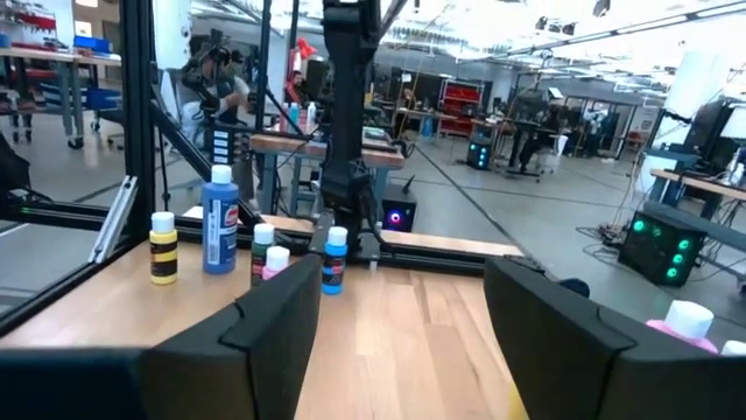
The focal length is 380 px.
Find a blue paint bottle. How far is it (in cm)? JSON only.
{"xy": [218, 190], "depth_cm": 54.6}
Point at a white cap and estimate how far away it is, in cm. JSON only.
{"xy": [690, 316], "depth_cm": 31.0}
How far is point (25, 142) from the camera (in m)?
4.107
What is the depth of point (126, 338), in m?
0.421
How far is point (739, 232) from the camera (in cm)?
275.0
